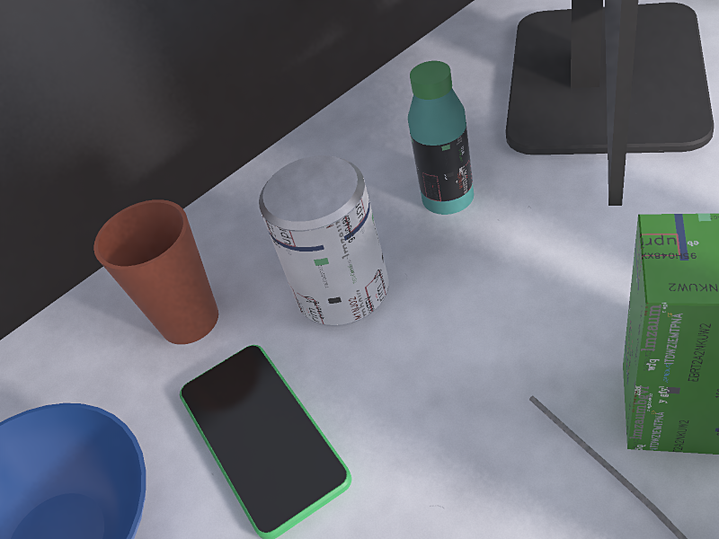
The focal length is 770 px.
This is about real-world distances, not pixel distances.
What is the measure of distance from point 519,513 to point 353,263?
0.638ft

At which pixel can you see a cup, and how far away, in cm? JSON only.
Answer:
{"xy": [162, 278], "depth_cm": 53.5}

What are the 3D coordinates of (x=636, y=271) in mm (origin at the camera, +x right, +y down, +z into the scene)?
(150, 1, 417)

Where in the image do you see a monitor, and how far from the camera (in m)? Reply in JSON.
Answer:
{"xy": [578, 94], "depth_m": 0.696}

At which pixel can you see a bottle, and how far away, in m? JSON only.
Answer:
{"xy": [439, 140], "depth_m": 0.583}

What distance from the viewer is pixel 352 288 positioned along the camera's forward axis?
551 millimetres

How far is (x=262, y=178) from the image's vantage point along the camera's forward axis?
71.8 centimetres

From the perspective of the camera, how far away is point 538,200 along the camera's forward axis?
63.0cm

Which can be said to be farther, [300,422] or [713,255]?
[300,422]

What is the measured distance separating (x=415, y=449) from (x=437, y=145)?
9.01 inches

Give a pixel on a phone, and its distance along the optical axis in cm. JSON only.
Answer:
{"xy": [264, 441], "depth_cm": 51.7}

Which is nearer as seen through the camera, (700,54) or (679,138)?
(679,138)

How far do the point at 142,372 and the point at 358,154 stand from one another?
0.277 meters

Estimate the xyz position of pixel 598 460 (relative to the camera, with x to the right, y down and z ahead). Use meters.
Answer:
(0.145, 0.116, 0.469)

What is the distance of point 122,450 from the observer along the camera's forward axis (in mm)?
509

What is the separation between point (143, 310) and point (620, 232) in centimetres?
36.4

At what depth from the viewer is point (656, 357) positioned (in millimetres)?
400

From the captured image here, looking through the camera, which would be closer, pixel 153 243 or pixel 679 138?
pixel 153 243

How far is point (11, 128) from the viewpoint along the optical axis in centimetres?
72.9

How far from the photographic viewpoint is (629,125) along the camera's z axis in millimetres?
656

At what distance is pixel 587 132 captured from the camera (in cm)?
66.0
